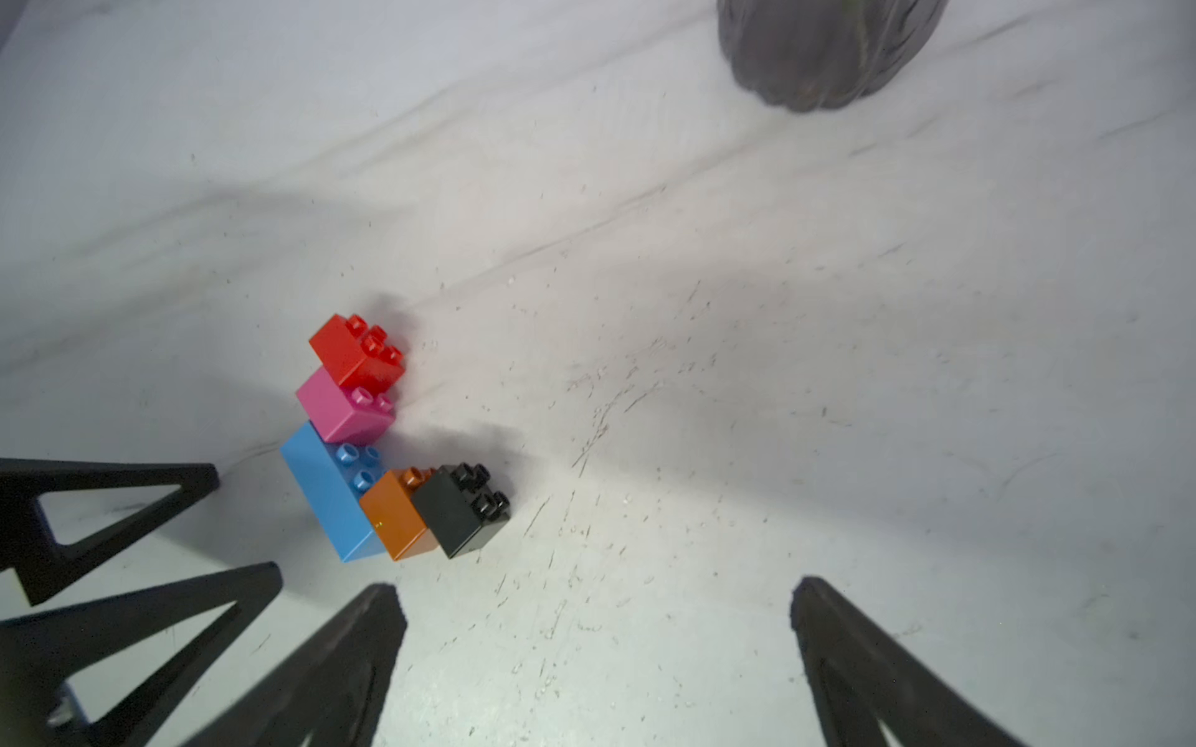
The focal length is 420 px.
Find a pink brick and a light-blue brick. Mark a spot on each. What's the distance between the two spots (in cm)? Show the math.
Pink brick: at (351, 416), depth ≈ 19.7 cm
Light-blue brick: at (334, 470), depth ≈ 19.2 cm
Offset across the image ≈ 2.3 cm
Depth offset = 19.7 − 19.2 = 0.5 cm
Total distance = √(offset across the image² + depth offset²) = √(2.3² + 0.5²) = 2.4 cm
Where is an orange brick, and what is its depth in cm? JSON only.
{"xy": [405, 535], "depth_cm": 17.9}
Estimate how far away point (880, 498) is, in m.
0.177
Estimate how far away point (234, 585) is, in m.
0.165
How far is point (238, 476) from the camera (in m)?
0.238
